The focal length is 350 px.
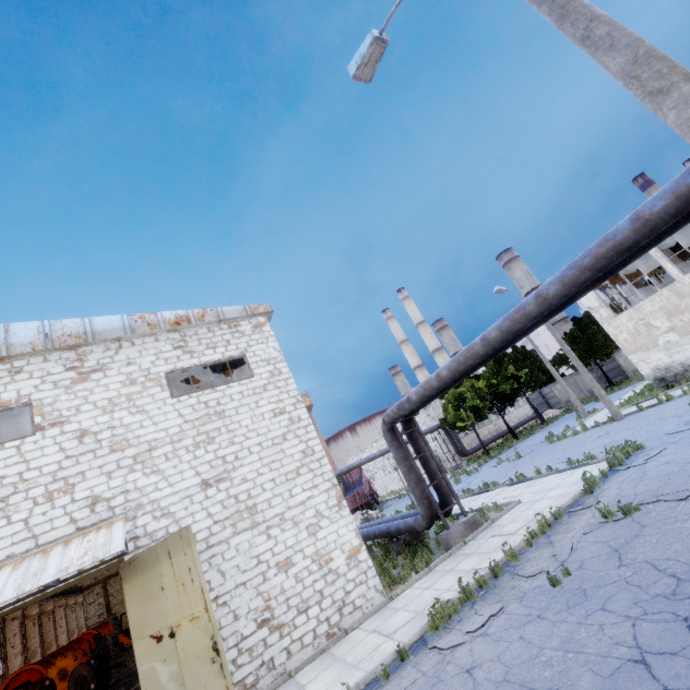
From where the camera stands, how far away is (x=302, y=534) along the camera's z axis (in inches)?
435

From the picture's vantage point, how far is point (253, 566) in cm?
1015

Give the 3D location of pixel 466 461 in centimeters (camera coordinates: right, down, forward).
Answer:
(1379, 1319, 3959)

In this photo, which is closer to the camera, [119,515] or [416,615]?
[416,615]

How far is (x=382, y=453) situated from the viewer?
35715 mm

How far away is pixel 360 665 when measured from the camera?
7.71 meters

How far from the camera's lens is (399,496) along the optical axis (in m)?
42.8

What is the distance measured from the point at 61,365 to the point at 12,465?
122 inches

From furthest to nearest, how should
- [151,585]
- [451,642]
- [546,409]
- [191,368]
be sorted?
1. [546,409]
2. [191,368]
3. [151,585]
4. [451,642]

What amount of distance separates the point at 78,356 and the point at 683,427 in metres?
21.3

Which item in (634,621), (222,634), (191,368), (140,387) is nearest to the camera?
(634,621)

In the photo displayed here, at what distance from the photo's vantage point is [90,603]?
46862 mm

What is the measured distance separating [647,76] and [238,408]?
12210 mm

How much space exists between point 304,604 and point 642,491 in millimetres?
9798

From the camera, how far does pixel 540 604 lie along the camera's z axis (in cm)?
660

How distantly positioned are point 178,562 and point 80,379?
662cm

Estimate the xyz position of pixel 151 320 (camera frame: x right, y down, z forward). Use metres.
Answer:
(-6.97, -0.88, 12.57)

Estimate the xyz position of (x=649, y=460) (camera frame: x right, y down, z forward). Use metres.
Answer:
(9.91, 3.76, 11.38)

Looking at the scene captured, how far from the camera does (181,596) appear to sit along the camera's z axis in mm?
8092

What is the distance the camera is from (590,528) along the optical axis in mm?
8561

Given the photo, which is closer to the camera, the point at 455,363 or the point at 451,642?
the point at 451,642

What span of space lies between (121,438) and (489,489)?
17644 millimetres
